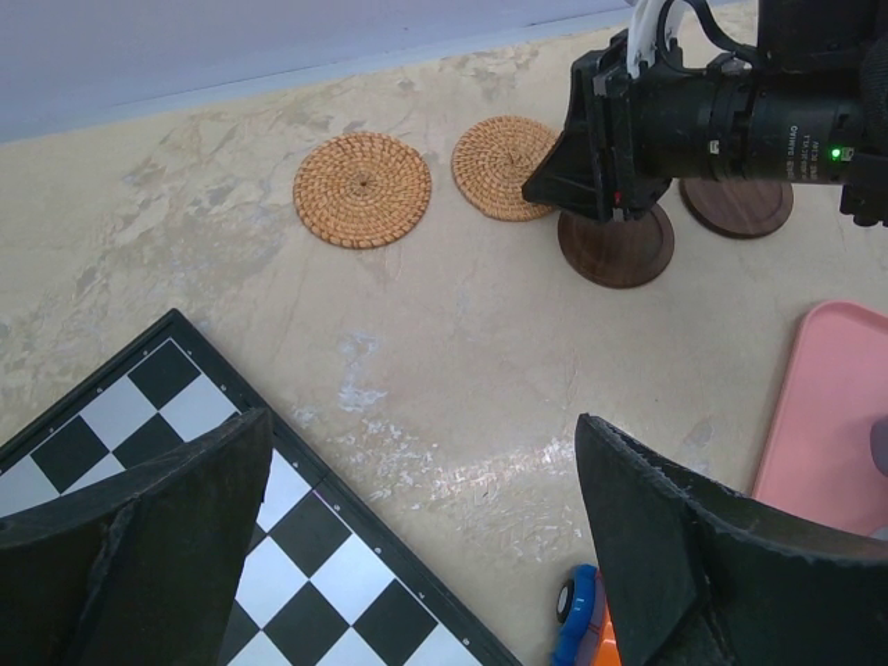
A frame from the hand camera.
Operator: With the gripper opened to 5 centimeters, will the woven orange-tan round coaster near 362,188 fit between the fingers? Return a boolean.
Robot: False
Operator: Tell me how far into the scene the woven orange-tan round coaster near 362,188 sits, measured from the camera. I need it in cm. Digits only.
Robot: 42
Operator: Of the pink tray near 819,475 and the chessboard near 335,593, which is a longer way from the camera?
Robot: pink tray
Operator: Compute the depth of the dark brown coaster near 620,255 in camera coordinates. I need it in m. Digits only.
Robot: 0.41
